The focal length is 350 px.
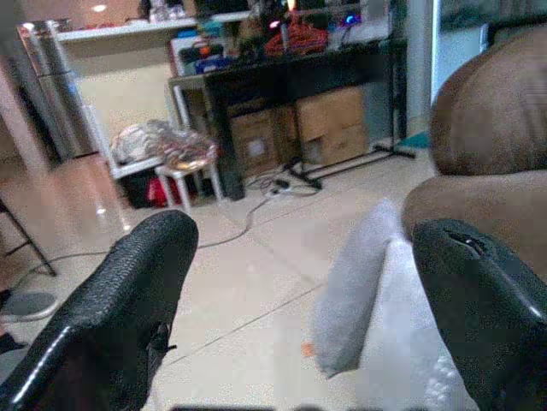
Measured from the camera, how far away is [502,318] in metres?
0.065

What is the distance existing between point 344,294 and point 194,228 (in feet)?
2.406

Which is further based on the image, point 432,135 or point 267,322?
point 267,322

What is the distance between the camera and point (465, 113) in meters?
0.804

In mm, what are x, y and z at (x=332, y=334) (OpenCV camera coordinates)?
(133, 306, 819)

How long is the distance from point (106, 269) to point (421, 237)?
0.078m

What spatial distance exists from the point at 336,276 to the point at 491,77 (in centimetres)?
58.5

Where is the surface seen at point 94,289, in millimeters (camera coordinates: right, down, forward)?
(-32, 15, 62)

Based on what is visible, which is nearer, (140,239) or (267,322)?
(140,239)

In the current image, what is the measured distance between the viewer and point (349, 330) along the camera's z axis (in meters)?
0.790

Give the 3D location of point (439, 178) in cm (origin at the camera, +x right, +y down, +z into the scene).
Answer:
(40.9, -6.5, 87.0)

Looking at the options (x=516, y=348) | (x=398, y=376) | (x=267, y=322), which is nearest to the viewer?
(x=516, y=348)

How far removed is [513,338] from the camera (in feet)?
0.203

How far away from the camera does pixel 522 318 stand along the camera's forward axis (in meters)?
0.060

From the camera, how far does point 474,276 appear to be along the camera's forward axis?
2.83 inches

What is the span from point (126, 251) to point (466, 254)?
0.071 m

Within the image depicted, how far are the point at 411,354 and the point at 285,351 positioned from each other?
1.602ft

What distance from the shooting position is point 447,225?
0.086 metres

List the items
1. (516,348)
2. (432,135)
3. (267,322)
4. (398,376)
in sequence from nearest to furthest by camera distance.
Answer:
(516,348), (398,376), (432,135), (267,322)

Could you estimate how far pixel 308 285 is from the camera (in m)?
1.169

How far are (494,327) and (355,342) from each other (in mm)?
808

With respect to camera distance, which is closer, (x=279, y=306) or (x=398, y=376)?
(x=398, y=376)

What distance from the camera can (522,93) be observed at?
31.09 inches
